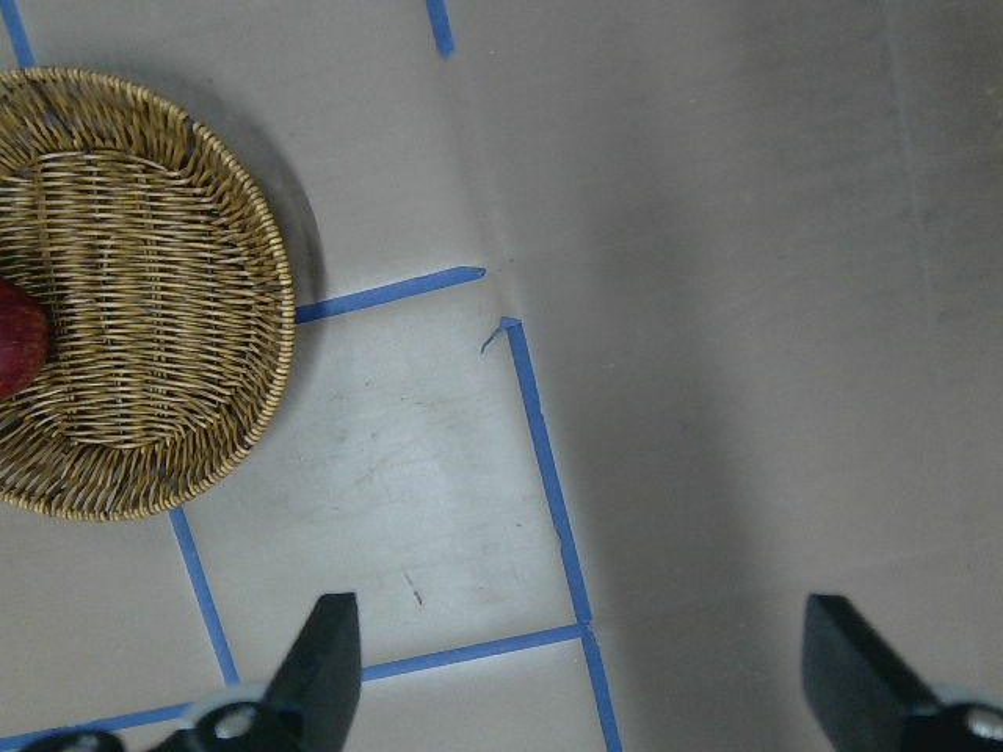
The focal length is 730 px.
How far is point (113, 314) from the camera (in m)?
0.431
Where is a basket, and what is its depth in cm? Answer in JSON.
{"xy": [137, 227], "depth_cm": 42.3}
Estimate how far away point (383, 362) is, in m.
0.440
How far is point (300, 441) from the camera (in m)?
0.450
